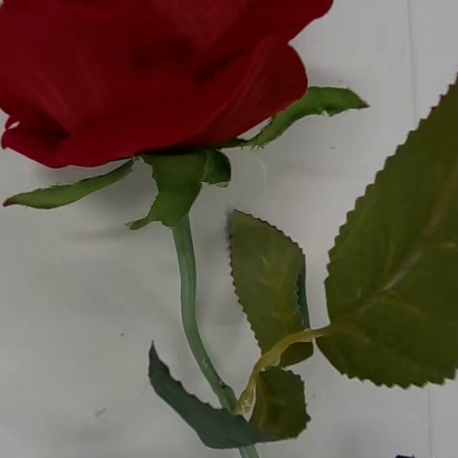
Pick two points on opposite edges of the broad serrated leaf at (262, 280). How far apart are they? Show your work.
True size ≈ 2.2 cm
Endpoints: (234, 281), (301, 280)
Size in the image = √((301 − 234)² + (281 − 280)²) = 67 px
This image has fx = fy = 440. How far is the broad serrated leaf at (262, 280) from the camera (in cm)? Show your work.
Depth = focal length × true size / size in the image = 440 × 2.2 / 67 = 14.4 cm
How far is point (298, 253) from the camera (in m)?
0.141
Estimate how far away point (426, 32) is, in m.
0.148
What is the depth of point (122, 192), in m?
0.142
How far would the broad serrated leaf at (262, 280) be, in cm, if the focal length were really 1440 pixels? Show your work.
Depth = focal length × true size / size in the image = 1440 × 2.2 / 67 = 47.3 cm
